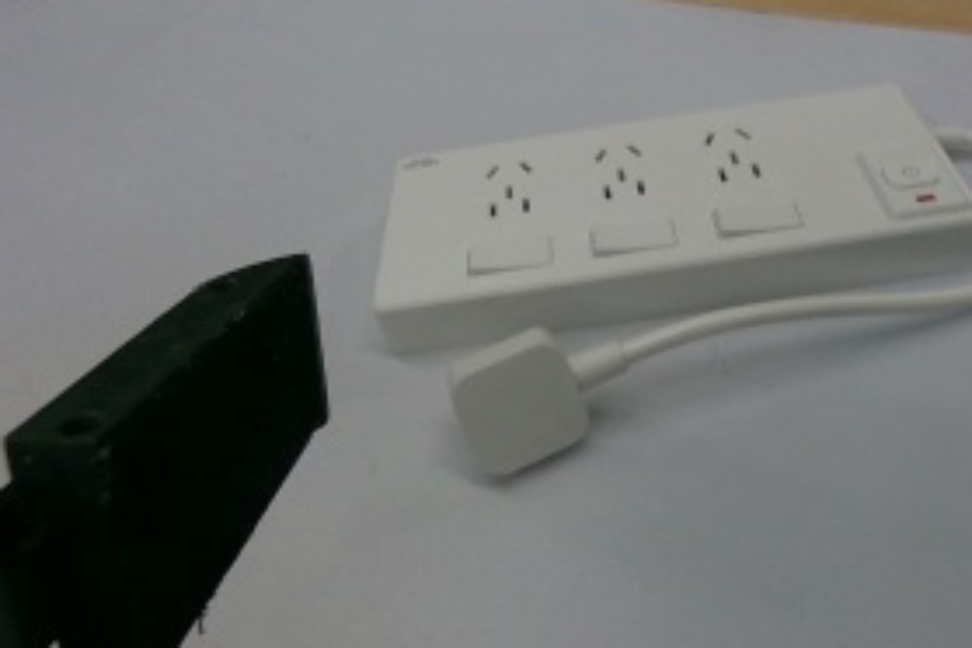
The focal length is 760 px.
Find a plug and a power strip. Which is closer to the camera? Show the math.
Plug: pixel (517, 384), depth ≈ 22.0 cm
Power strip: pixel (799, 196), depth ≈ 27.2 cm
Compare the depths: 22.0 < 27.2
Answer: plug
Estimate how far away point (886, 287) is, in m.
0.266
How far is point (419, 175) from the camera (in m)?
0.309
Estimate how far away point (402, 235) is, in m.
0.283
